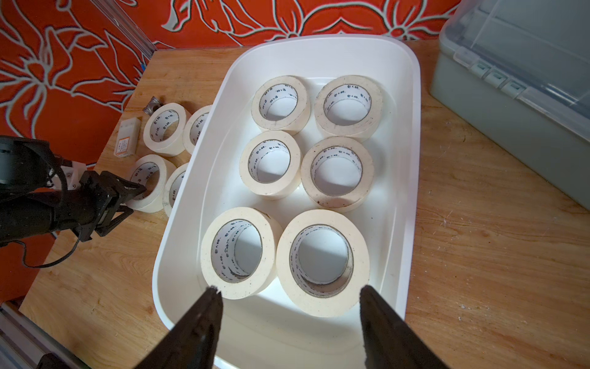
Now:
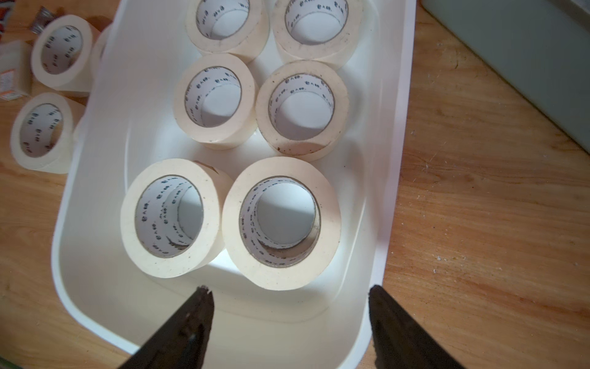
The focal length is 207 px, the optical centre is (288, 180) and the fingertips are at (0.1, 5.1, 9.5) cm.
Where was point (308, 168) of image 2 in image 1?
[343, 219]
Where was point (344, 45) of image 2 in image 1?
[368, 126]
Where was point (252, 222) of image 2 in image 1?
[296, 260]
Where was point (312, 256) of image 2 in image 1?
[346, 291]
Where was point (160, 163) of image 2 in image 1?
[232, 210]
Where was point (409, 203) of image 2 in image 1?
[430, 253]
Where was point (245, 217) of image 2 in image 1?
[292, 255]
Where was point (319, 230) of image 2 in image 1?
[352, 269]
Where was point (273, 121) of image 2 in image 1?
[313, 180]
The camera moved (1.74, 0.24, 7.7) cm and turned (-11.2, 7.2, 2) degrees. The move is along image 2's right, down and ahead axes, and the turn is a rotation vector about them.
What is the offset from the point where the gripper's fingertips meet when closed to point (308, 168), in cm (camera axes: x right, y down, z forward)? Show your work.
Match in image 1: (343, 219)
Lens distortion: small
With the camera's turn undone = (343, 219) rotated by (11.2, -7.2, -2) degrees = (316, 176)
Parallax in x = 316 - 308 = 8 px, too small to triangulate
Estimated depth ≈ 20.4 cm
Right of the camera = (x - centre x) * depth / focal length = (308 - 288) * 20.4 / 207 = 2.0 cm
Down from the camera = (y - centre y) * depth / focal length = (168 - 180) * 20.4 / 207 = -1.2 cm
From the fingertips = (right, down, depth) - fingertips = (2.0, -1.2, 20.4) - (0.1, 5.1, 9.5) = (1.9, -6.3, 10.9) cm
Between the fingers? no
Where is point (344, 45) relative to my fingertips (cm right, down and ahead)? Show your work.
Match in image 1: (368, 126)
Lens distortion: small, but non-square pixels can throw off triangulation
Estimated depth ≈ 25.6 cm
Right of the camera ≈ 6.9 cm
Down from the camera ≈ -15.5 cm
From the fingertips = (right, down, depth) - fingertips = (6.9, -15.5, 25.6) - (0.1, 5.1, 9.5) = (6.8, -20.6, 16.1) cm
Between the fingers? no
